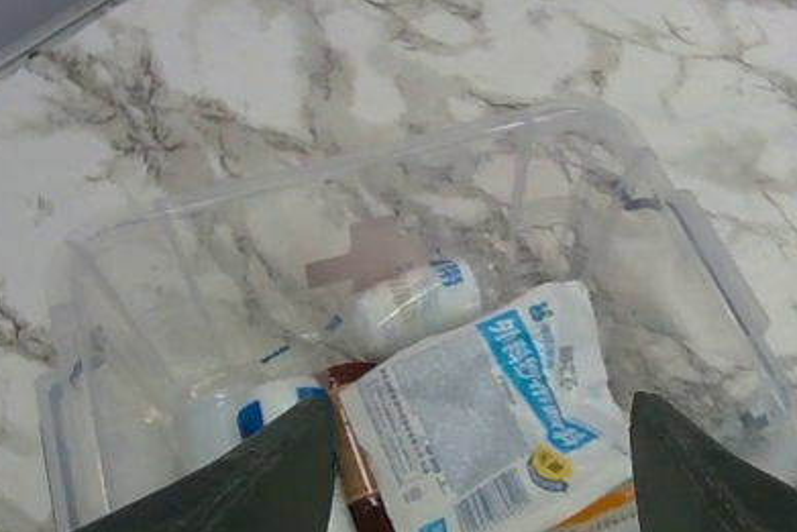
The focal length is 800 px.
Query: Starting from the centre of the picture, which direction leads toward the medicine kit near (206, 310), right or left?
Result: Left
Query: Which half, top or bottom, does the medicine kit occupy after the frame is given a three-quarter turn anticlockwise?
Result: Top
Query: If a gradient fades the image to black at its top edge, which of the long white packet near (492, 427) or the medicine kit would be dimmed more?
Result: The medicine kit
